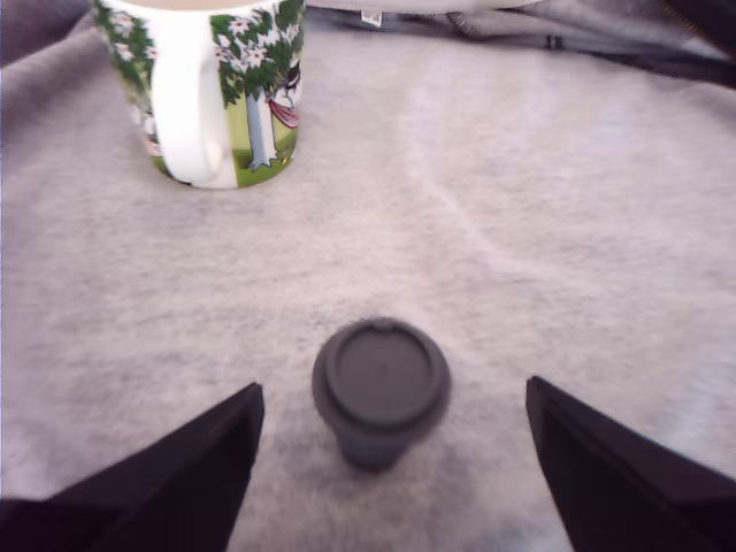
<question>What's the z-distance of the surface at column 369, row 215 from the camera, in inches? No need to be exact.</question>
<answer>9 inches.</answer>
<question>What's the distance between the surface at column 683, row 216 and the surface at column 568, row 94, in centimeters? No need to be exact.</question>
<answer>10 centimeters.</answer>
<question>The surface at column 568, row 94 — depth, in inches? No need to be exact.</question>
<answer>12 inches.</answer>
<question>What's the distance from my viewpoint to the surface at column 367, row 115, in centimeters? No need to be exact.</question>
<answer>27 centimeters.</answer>
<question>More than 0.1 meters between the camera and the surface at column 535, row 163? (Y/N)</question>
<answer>Y.</answer>
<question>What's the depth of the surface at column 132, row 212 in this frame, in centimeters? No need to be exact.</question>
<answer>21 centimeters.</answer>
